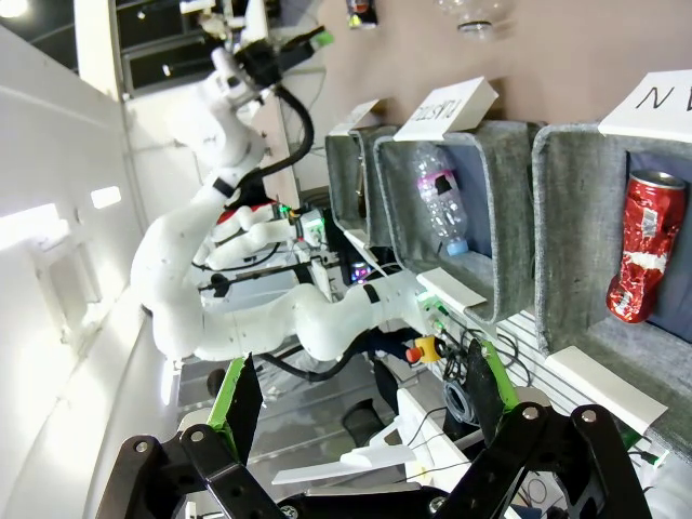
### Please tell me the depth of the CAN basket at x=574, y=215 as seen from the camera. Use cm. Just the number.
32.6

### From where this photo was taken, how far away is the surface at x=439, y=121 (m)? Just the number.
0.433

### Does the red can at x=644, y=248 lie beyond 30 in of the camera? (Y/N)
N.

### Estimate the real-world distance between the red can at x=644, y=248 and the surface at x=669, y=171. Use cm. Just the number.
7.2

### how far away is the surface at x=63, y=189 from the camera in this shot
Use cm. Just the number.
271.1

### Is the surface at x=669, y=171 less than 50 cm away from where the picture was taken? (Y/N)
Y.

